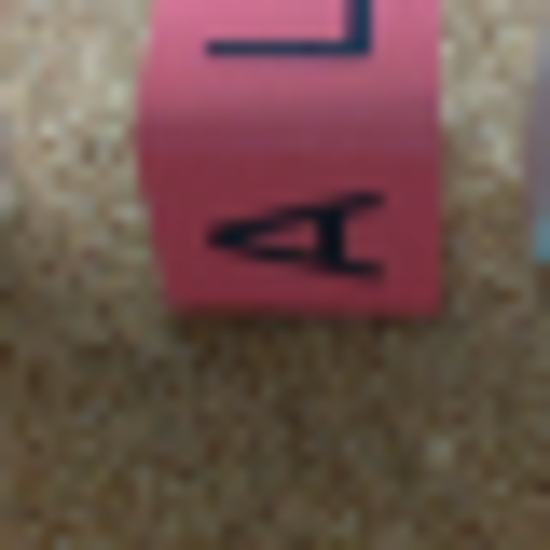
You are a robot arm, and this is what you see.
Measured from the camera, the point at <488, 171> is 18.2 cm away.
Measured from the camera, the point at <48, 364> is 17.1 cm away.
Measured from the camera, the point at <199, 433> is 16.5 cm away.
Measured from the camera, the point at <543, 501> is 15.7 cm away.
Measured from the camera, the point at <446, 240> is 17.7 cm away.
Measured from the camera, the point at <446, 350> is 16.9 cm away.
